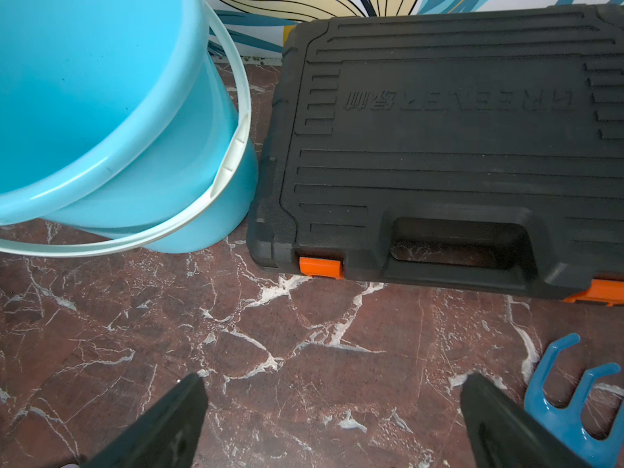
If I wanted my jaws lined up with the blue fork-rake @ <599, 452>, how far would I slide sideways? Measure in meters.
Right: 0.214 meters

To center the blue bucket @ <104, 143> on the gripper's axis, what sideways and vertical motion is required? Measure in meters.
Left: 0.124 meters and up: 0.065 meters

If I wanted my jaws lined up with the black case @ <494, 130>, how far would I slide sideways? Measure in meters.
Right: 0.141 meters

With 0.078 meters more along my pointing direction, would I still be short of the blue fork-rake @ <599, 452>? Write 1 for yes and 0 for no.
0

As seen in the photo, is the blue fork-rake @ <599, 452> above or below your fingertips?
Below

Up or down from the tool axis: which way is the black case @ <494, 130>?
Up

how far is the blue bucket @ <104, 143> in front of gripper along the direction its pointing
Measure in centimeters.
8.5 centimeters

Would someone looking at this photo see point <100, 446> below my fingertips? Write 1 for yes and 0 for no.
1

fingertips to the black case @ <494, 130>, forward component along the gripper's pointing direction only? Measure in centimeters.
18.8 centimeters

